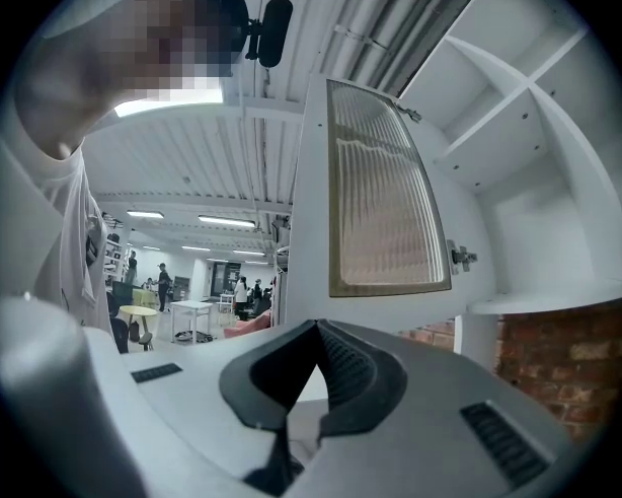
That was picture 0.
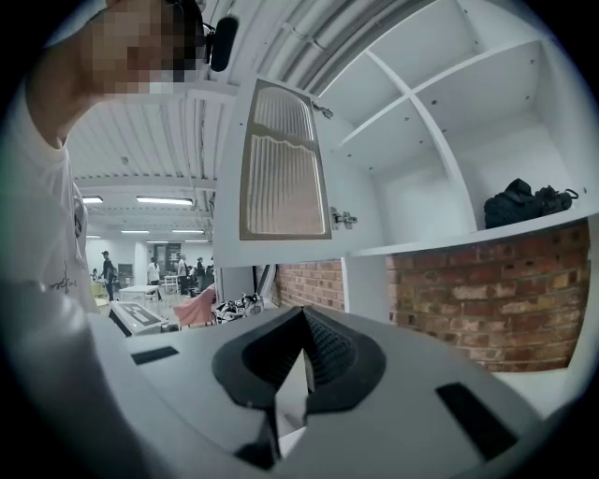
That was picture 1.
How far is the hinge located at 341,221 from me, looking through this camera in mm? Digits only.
368
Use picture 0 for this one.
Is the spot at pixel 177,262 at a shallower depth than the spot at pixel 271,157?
No.
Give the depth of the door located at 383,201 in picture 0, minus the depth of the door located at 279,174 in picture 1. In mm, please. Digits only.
-94
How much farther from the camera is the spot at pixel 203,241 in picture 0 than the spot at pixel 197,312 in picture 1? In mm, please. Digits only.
1616
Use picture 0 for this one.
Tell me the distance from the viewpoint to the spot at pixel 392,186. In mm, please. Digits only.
221
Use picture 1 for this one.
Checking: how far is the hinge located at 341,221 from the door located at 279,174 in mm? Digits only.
196
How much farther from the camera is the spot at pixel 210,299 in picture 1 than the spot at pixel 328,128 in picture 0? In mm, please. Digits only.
1798
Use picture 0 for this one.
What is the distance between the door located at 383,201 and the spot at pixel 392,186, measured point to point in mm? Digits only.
42
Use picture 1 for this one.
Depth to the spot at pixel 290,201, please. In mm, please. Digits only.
306
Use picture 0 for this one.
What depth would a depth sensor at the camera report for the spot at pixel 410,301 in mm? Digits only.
175
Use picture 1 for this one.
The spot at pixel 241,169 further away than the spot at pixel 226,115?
No.
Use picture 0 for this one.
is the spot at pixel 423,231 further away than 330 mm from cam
No.
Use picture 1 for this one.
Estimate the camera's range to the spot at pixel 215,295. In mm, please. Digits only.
2209
